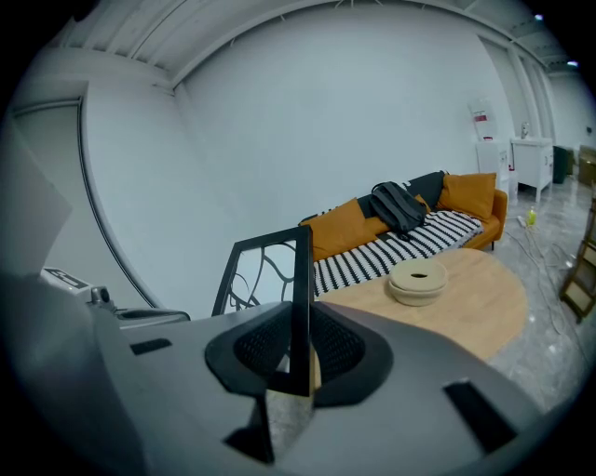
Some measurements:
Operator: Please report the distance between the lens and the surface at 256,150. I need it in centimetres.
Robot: 114.1 centimetres
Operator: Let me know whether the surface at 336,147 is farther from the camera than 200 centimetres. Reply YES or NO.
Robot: NO
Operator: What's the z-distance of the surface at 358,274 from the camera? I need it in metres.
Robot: 0.802 metres
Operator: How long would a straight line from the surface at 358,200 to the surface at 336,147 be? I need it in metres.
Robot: 0.499 metres
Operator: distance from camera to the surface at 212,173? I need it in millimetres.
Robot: 1261 millimetres
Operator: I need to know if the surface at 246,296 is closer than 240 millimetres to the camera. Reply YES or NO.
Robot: YES
